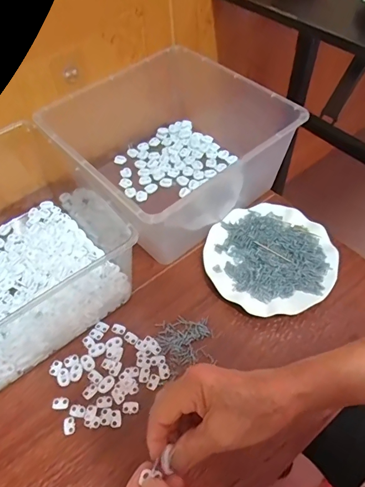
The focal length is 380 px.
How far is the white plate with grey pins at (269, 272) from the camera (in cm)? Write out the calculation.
Endpoints: (202, 259), (338, 259)
Actual size ≈ 19.7 cm
Size in the image = 338 - 202 = 136 px
Depth = focal length * actual size / size in the image = 380 * 19.7 / 136 = 55.0 cm
